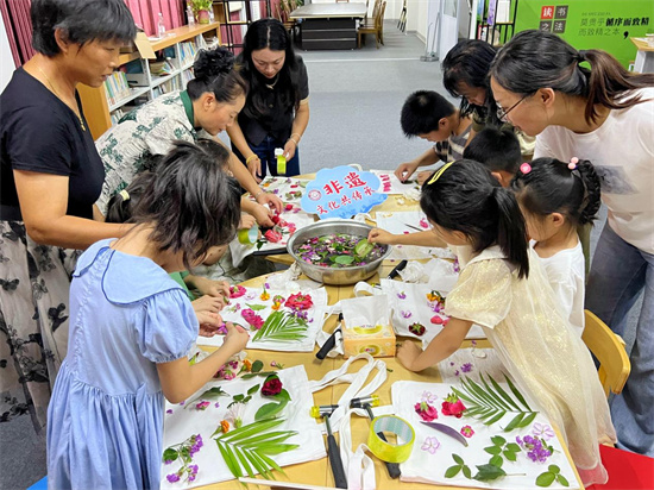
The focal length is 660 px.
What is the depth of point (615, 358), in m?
1.773
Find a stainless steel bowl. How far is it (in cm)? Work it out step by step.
Pixel: (334, 271)
Opposite edges: (288, 242), (381, 264)
Size in the image = sqrt((381 - 288)^2 + (264 - 242)^2) = 96 px
Real size ≈ 30.1 cm
Depth = focal length * real size / size in the image = 660 * 30.1 / 96 = 206.9 cm
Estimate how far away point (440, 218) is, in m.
1.641
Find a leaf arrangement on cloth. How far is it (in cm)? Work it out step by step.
Pixel: (253, 447)
Opposite edges: (220, 453), (296, 433)
Size in the image = sqrt((296 - 220)^2 + (453 - 433)^2) = 79 px
Real size ≈ 17.7 cm
Depth = focal length * real size / size in the image = 660 * 17.7 / 79 = 147.9 cm
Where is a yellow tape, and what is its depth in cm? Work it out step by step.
Pixel: (389, 447)
Opposite edges: (377, 418), (406, 459)
Size in the image = sqrt((406 - 377)^2 + (459 - 418)^2) = 50 px
Real size ≈ 11.2 cm
Depth = focal length * real size / size in the image = 660 * 11.2 / 50 = 147.8 cm
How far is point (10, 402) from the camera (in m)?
2.205
